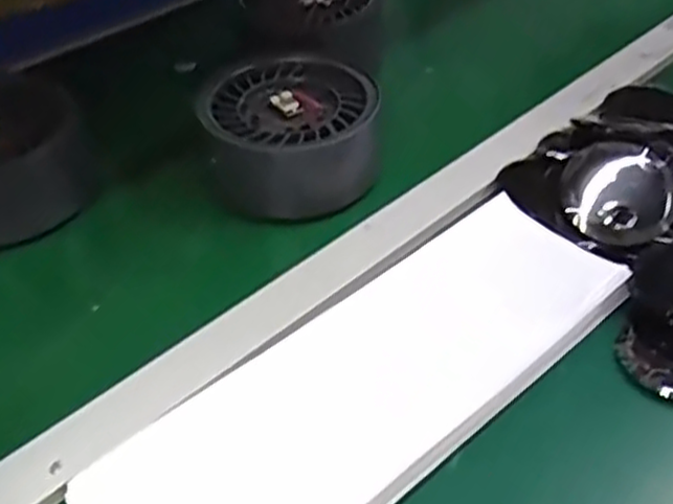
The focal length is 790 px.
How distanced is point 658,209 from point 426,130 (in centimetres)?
30.1

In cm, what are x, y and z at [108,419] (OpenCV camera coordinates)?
(-13.8, 10.1, 48.1)

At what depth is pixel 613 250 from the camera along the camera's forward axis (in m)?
0.54

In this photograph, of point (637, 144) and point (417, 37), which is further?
point (417, 37)

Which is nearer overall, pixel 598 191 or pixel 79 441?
pixel 79 441

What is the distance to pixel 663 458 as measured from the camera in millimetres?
738

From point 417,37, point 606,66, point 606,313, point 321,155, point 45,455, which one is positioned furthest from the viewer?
point 417,37

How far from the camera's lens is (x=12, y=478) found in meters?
0.44

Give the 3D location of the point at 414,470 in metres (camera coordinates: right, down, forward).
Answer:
(0.042, 0.118, 0.423)

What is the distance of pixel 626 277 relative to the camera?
0.51 m

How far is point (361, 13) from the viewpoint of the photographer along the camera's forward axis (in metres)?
0.73

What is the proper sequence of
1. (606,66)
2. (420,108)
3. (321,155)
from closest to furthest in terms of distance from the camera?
1. (321,155)
2. (606,66)
3. (420,108)

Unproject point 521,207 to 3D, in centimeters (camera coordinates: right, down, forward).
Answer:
(13.6, -3.3, 57.3)

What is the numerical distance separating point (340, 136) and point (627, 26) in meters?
0.76

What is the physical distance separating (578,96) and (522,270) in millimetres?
205

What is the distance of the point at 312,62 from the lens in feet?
2.18

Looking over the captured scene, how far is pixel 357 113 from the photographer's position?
595 millimetres

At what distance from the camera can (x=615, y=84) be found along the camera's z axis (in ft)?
2.39

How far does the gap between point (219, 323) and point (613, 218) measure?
288 mm

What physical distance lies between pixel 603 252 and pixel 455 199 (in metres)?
0.14

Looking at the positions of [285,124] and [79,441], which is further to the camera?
[285,124]

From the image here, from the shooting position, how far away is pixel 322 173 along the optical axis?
0.61m

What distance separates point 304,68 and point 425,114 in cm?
18.9
